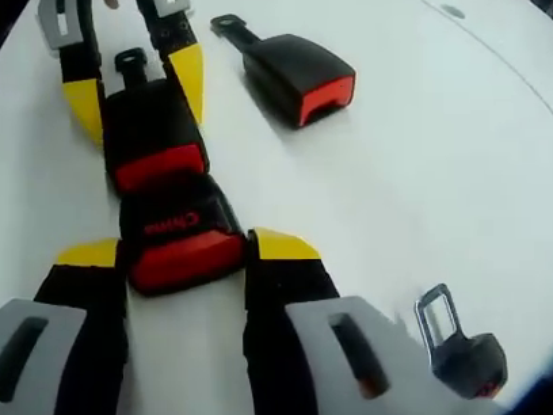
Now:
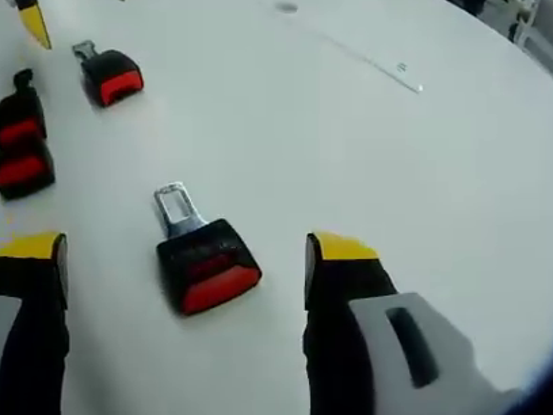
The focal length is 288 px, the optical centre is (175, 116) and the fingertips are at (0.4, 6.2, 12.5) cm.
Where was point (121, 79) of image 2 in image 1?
[334, 87]
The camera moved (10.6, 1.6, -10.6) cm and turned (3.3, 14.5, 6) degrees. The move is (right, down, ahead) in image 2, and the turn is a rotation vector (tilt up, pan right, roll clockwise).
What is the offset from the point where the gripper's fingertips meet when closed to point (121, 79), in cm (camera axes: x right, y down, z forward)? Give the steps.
Same point in image 1: (334, 87)
Lens distortion: too large to triangulate
Depth by eye: about 27.6 cm
Right of the camera = (x - centre x) * depth / focal length = (121 - 175) * 27.6 / 288 = -5.2 cm
Down from the camera = (y - centre y) * depth / focal length = (79 - 116) * 27.6 / 288 = -3.5 cm
Offset = (right, down, depth) - fingertips = (-5.2, -3.5, 27.6) - (0.4, 6.2, 12.5) = (-5.6, -9.7, 15.1) cm
If I closed now, would that point be between the fingertips? no
